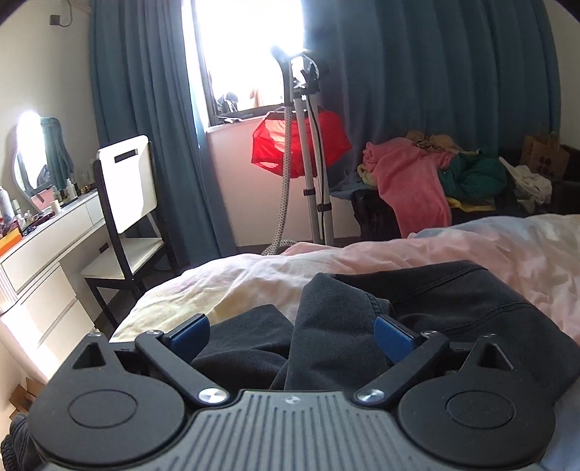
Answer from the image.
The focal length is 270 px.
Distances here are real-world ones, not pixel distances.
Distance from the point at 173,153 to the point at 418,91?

147.2 centimetres.

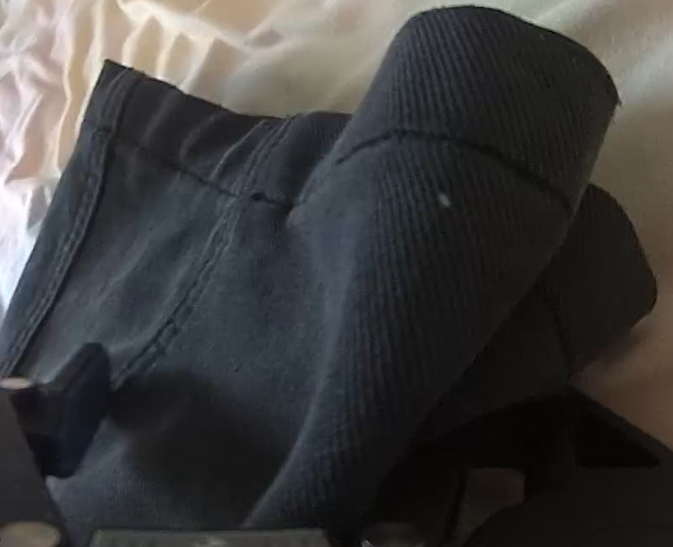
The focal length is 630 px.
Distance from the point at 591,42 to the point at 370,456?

10.2 centimetres.

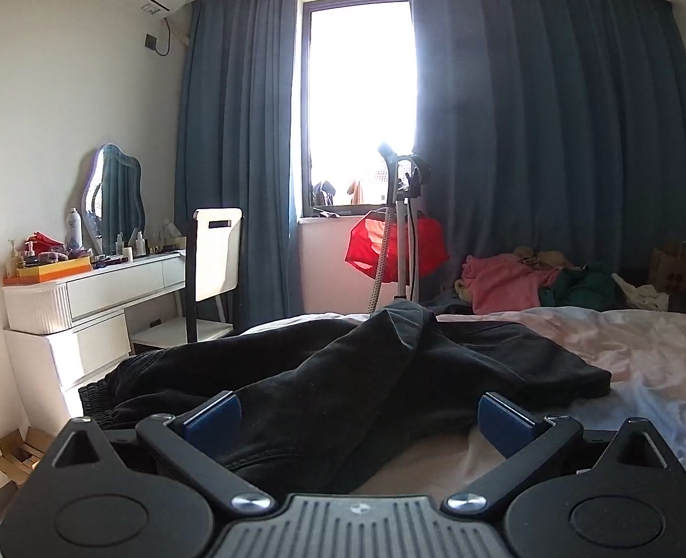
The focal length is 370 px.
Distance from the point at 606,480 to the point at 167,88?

256.0 centimetres.

